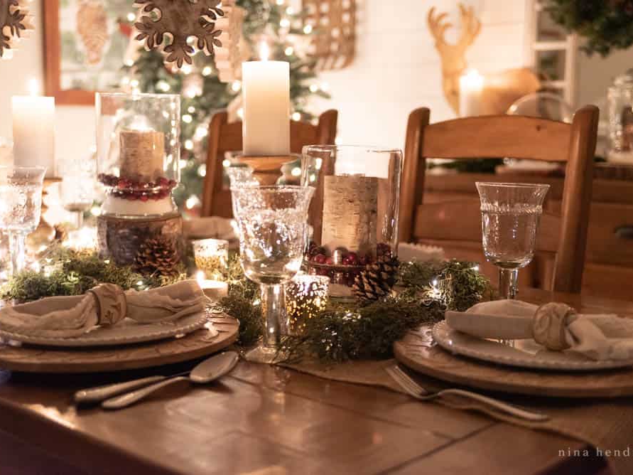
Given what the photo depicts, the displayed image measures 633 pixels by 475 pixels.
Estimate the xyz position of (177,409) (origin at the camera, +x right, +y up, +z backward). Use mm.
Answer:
(-127, -158, -767)

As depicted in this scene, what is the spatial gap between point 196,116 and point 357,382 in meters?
3.85

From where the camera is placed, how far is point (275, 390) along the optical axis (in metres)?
0.83

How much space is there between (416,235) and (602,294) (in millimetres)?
1168

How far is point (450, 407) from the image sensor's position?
0.78 m

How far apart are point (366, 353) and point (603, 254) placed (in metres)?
1.94

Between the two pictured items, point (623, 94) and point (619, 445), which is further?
point (623, 94)

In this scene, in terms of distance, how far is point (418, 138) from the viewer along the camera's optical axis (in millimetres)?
1833

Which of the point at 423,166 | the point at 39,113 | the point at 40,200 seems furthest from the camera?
the point at 423,166

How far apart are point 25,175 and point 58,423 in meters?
0.64

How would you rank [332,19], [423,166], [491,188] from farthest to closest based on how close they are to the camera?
1. [332,19]
2. [423,166]
3. [491,188]

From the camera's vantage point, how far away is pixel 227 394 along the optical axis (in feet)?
2.68

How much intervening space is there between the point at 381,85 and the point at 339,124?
0.45 m

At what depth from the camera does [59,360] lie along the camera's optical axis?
848mm

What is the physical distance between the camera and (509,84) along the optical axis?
135 inches

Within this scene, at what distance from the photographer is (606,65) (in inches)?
149

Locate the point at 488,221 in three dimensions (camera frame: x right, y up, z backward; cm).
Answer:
(22, 2, -109)

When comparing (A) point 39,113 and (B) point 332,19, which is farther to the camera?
(B) point 332,19

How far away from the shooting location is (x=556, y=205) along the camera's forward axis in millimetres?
2783

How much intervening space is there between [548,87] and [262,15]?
5.33 ft

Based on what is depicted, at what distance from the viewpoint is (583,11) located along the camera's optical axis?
2.88m

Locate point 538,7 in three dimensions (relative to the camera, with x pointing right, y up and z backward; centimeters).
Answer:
(108, 112, -407)

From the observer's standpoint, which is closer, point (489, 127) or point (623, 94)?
point (489, 127)
